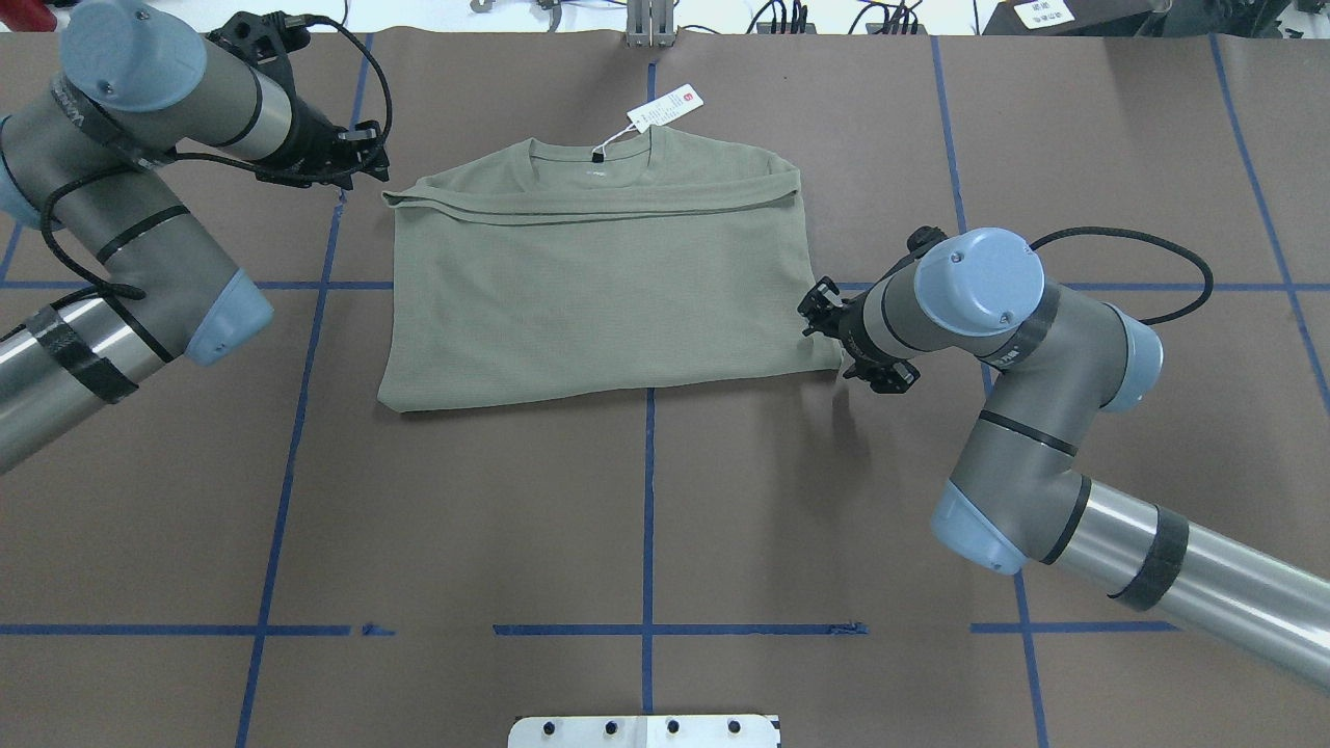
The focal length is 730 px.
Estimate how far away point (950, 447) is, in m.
0.83
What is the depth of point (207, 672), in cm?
73.6
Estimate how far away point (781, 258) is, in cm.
89.0
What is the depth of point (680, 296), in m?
0.89
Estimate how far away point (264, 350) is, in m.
0.86
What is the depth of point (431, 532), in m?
0.79
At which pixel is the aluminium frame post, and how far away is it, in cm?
(648, 23), 99.1 cm
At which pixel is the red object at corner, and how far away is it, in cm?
(21, 16), 111.0 cm
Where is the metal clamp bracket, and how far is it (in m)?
(554, 7), 1.192 m
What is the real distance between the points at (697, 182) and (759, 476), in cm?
39.2
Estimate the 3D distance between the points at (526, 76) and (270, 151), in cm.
47.6
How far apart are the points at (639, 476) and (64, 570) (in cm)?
61.1
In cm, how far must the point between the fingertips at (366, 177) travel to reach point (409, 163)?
15.3
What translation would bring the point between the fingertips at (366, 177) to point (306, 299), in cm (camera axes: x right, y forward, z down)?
-10.4, 7.3, 13.0
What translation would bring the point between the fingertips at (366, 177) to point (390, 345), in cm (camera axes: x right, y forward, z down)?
1.0, 4.3, 18.7
